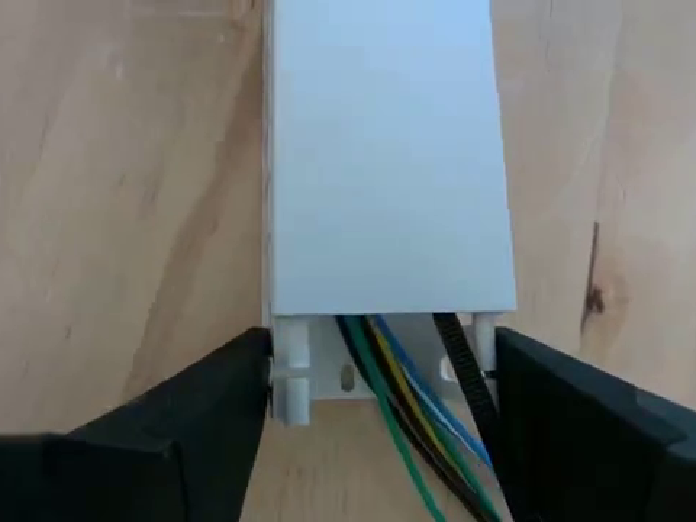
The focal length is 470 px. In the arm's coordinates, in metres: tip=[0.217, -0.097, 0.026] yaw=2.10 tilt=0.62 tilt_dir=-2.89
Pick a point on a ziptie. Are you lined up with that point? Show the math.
Ziptie: pixel (463, 369)
Spot straight below the gripper: (357, 349)
Gap right in the image ≈ 0.015 m
Gap up in the image ≈ -0.005 m
Image right, in the arm's axes = (cos(yaw), sin(yaw)) = (cos(2.10), sin(2.10)) = (-0.505, 0.863)
Image up, in the arm's axes = (-sin(yaw), cos(yaw)) = (-0.863, -0.505)
Move = gap right × image right + gap up × image up = 0.015 × (-0.505, 0.863) + (-0.005) × (-0.863, -0.505) = (-0.003, 0.015) m
New position = tip + move = (0.217, -0.097) + (-0.003, 0.015) = (0.214, -0.082) m
Length of the move = √((-0.003)² + 0.015²) = 0.015 m
Lined up (within 0.02 m)? 0.015 < 0.02, so yes
